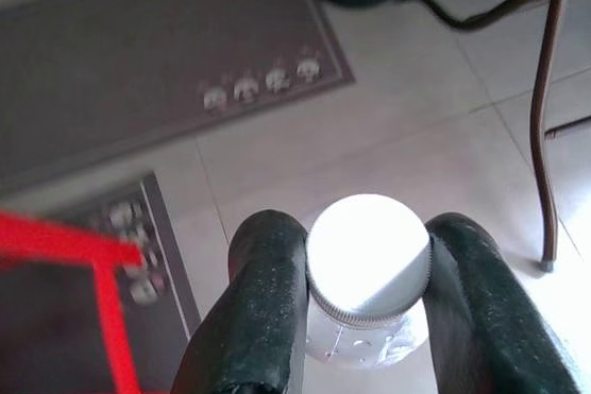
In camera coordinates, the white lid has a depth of 9.2 cm.
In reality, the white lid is 2.6 cm wide.
